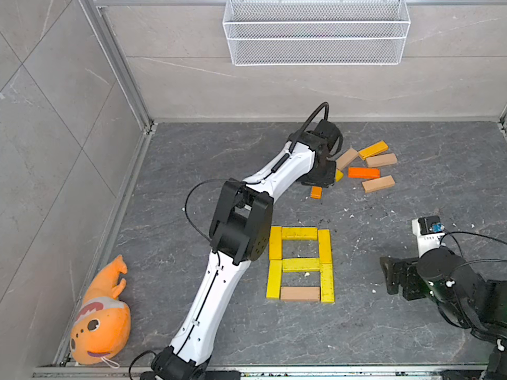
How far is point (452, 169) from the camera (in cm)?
111.1
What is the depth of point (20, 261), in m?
0.744
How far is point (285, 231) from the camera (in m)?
0.962
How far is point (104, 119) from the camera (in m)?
1.026
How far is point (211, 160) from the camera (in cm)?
113.1
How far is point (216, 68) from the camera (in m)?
1.109
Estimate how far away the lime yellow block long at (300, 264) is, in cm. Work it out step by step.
Opposite edges: (281, 264), (320, 264)
Real span ≈ 9.4 cm
Apparent span = 320 − 281 = 39 px
Focal length ≈ 380 px
Distance = focal length × real span / apparent span = 380 × 9.4 / 39 = 91.6 cm
